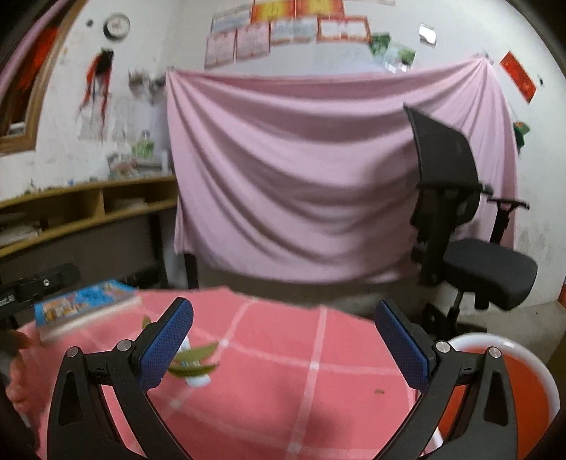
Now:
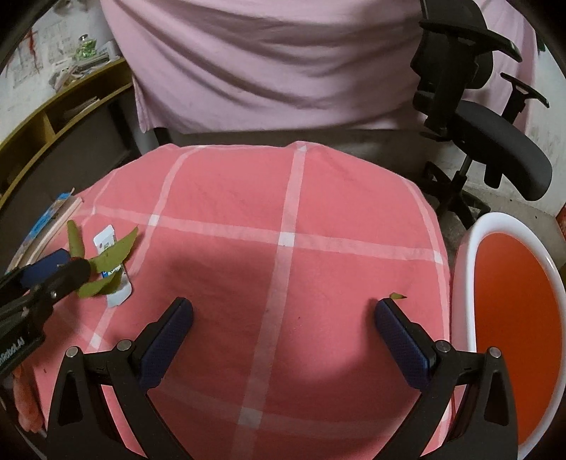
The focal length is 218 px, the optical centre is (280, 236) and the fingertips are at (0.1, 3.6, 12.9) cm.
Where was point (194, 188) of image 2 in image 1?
[254, 328]
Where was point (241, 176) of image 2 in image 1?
[286, 328]
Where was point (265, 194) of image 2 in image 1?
[302, 339]
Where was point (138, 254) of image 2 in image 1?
[212, 359]
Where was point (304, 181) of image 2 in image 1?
[326, 332]
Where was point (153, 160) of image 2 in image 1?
[219, 299]
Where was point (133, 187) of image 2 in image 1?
[204, 314]
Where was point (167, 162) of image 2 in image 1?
[232, 305]
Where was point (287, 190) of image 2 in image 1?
[316, 337]
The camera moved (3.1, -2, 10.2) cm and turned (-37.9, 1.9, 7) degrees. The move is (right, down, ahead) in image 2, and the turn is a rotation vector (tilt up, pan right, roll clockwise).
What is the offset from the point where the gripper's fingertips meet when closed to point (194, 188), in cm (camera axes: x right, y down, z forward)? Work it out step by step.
In image 1: (254, 328)
Lens distortion: too large to triangulate
Estimated depth ≈ 15.8 cm
Right of the camera ≈ -6.8 cm
Down from the camera ≈ -3.8 cm
From the fingertips = (right, down, depth) − fingertips = (-6.8, -3.8, 15.8) − (0.1, 3.6, 12.9) = (-6.9, -7.4, 2.9) cm
Would closing now pinch that exact spot? no
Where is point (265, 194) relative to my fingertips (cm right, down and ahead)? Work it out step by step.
In image 1: (302, 339)
Lens distortion: too large to triangulate
Estimated depth ≈ 14.9 cm
Right of the camera = (x − centre x) × depth ÷ focal length = (265 − 280) × 14.9 ÷ 218 = -1.0 cm
Down from the camera = (y − centre y) × depth ÷ focal length = (194 − 236) × 14.9 ÷ 218 = -2.9 cm
From the fingertips = (right, down, depth) − fingertips = (-1.0, -2.9, 14.9) − (0.1, 3.6, 12.9) = (-1.1, -6.5, 2.0) cm
Would closing now pinch that exact spot? no
